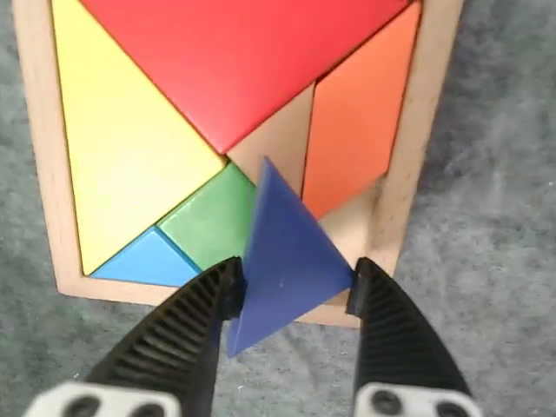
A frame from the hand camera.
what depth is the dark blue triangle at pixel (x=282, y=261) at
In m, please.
0.111 m from the camera.

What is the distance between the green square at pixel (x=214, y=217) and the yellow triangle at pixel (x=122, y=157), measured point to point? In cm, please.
Roughly 3.4 cm in a straight line.

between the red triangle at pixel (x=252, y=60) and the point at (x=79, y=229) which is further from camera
The point at (x=79, y=229) sits farther back.

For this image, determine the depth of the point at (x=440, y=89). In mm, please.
The camera is 113 mm from the point at (x=440, y=89).

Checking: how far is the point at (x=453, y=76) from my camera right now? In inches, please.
Roughly 4.7 in from the viewpoint.

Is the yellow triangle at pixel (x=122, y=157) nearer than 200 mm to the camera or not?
yes

